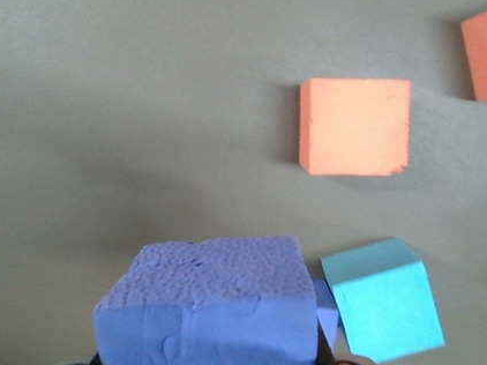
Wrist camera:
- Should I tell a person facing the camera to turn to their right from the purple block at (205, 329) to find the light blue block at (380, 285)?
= no
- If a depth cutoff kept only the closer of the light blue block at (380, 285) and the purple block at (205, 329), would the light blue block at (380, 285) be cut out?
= yes
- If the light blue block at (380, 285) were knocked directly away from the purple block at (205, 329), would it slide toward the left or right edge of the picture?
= right
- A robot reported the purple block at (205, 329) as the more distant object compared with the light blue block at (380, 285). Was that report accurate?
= no
